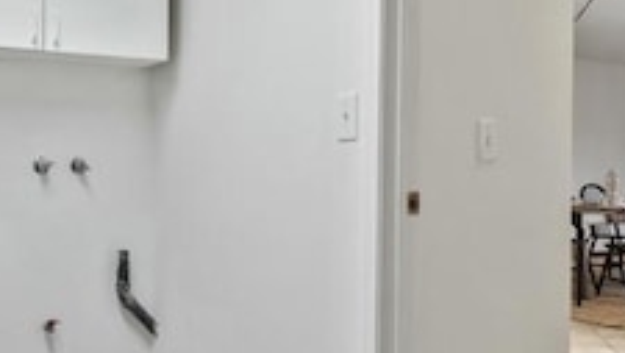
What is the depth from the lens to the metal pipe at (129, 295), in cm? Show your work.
Edge pixels: (117, 250), (151, 337)
Actual size across the view ≈ 36.7 cm
Apparent size = √((151 - 117)² + (337 - 250)²) = 93 px
Focal length ≈ 720 px
Depth = focal length × actual size / apparent size = 720 × 36.7 / 93 = 284.1 cm
